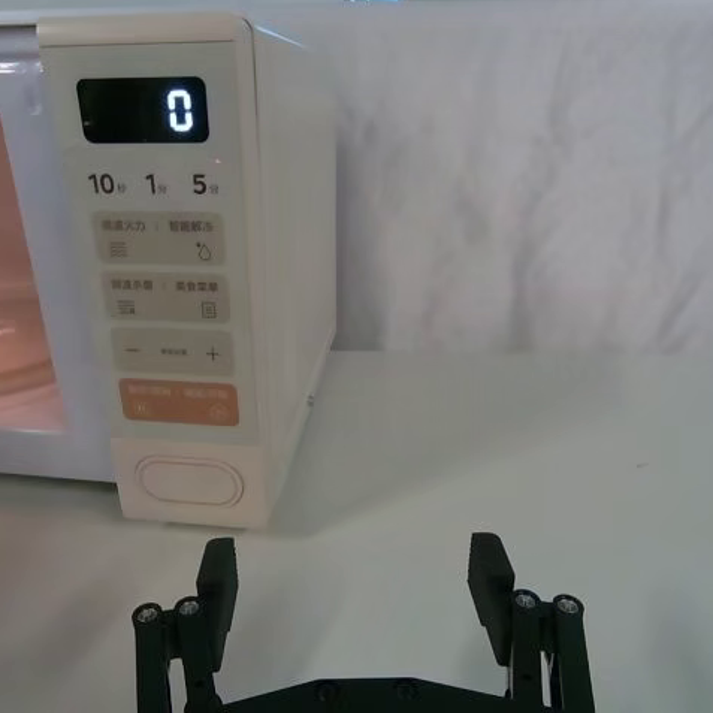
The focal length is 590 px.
The estimated depth of the button @ (141, 350) from the camera is 273 mm.
The real-world width of the button @ (141, 350) is close to 21 mm.
The actual length of the display @ (121, 108) is close to 51 mm.
In camera coordinates, the display @ (121, 108) has a depth of 229 mm.
In real life, the button @ (141, 350) is about 57 mm long.
